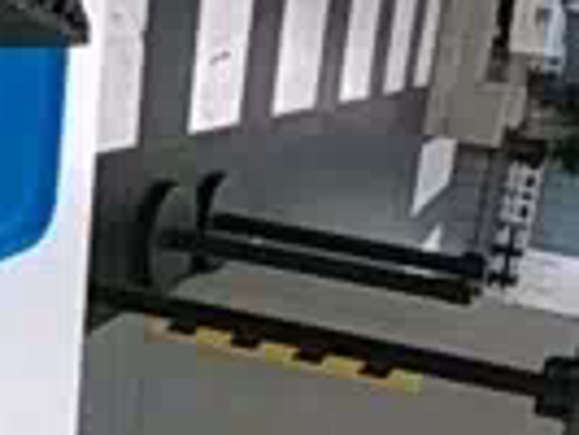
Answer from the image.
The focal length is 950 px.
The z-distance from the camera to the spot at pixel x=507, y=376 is 169.4 centimetres.
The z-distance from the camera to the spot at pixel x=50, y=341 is 66.2 centimetres.
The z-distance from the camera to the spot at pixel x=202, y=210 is 300.6 centimetres.
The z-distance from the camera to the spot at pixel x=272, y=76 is 341.1 centimetres.
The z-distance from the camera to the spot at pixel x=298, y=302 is 286.9 centimetres.
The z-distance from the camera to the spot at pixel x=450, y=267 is 263.6 centimetres.
